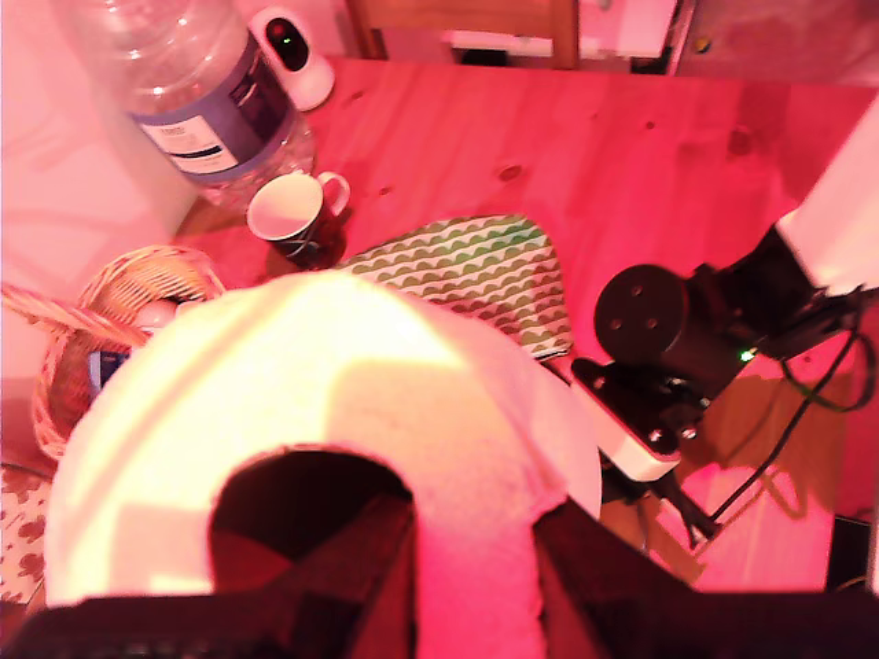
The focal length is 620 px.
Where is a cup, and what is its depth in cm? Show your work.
Location: (291, 213)
Endpoints: (247, 221), (339, 221)
Apparent size = 339 - 247 = 92 px
Real size ≈ 9.4 cm
Distance from the camera = focal length * real size / apparent size = 620 * 9.4 / 92 = 63.3 cm
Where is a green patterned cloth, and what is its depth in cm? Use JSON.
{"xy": [489, 268], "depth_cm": 60.6}
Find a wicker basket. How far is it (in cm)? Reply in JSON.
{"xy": [144, 275], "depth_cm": 61.3}
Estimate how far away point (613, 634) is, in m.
0.067
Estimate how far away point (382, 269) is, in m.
0.609
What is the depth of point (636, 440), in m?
0.359
